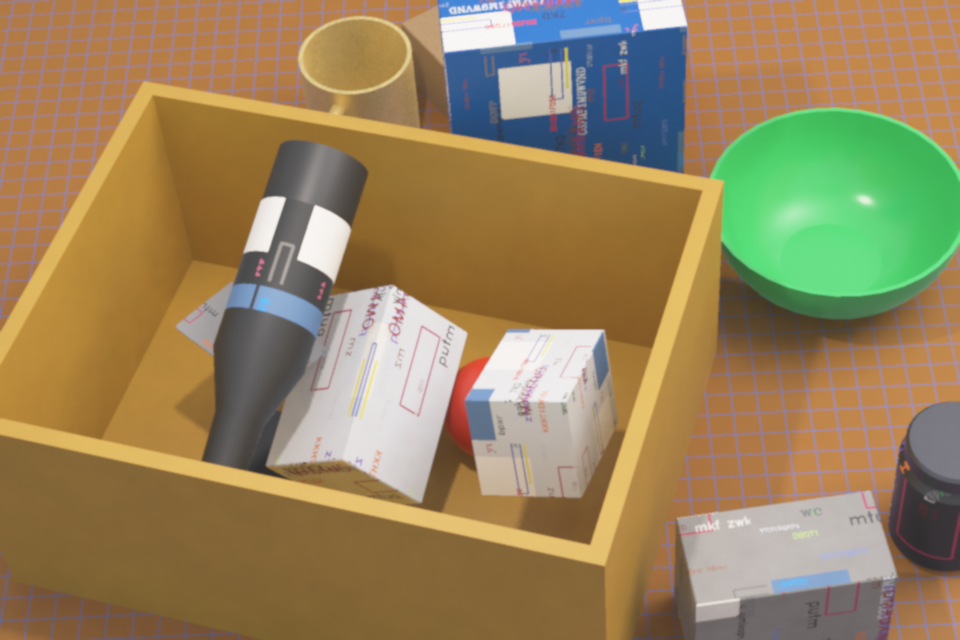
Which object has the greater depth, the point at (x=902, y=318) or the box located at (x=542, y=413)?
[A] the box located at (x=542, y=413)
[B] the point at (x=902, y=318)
[B] the point at (x=902, y=318)
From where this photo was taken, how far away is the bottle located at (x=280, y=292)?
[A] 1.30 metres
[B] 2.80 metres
[A] 1.30 metres
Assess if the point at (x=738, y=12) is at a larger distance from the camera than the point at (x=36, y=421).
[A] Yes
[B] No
[A] Yes
